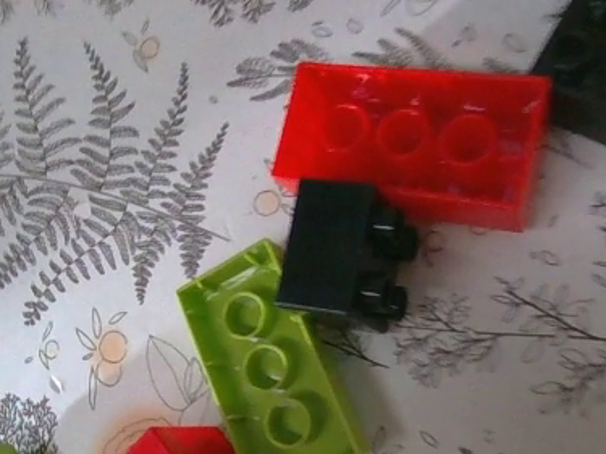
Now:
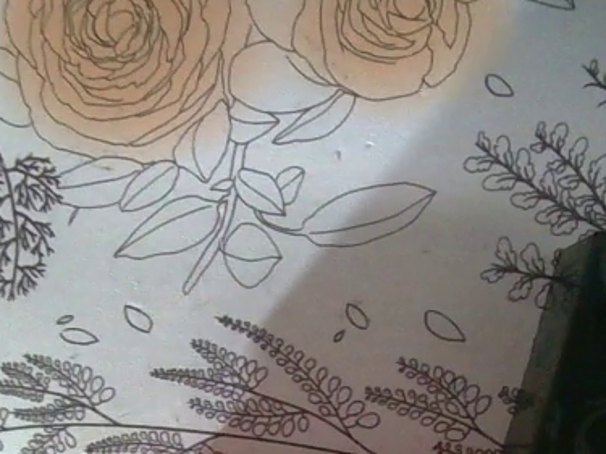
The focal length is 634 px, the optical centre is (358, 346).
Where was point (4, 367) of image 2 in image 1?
[280, 44]
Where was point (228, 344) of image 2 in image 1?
[397, 42]
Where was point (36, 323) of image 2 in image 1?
[302, 24]
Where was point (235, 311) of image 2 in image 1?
[405, 25]
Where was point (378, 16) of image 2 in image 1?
out of view
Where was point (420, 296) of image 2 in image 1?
[506, 26]
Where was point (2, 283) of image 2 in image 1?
[291, 3]
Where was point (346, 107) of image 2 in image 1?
out of view
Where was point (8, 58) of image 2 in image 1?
out of view
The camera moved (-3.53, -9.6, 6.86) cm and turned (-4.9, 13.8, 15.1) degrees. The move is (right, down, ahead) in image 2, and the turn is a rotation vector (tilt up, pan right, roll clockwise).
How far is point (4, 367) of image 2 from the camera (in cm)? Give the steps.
Same point in image 1: (280, 44)
Lens distortion: small
With the camera's turn undone = (280, 44) rotated by (4.9, -13.8, -15.1) degrees = (14, 4)
Disparity in y = 4 − 367 = -363 px
Pixels from centre = 4 − 346 = -342 px
Depth = (focal length × move down − pixels from centre × move ahead) / disparity = (634 × (-9.6) − (-342) × 6.86) / (-363) = (-6086.4 − (-2346.12)) / (-363) = -3740.28 / (-363) = 10.3 cm
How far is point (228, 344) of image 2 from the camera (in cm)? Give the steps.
Same point in image 1: (397, 42)
Lens distortion: small
With the camera's turn undone = (397, 42) rotated by (4.9, -13.8, -15.1) degrees = (147, -17)
Disparity in y = -17 − 344 = -361 px
Pixels from centre = -17 − 346 = -363 px
Depth = (focal length × move down − pixels from centre × move ahead) / disparity = (634 × (-9.6) − (-363) × 6.86) / (-361) = (-6086.4 − (-2490.18)) / (-361) = -3596.22 / (-361) = 10.0 cm
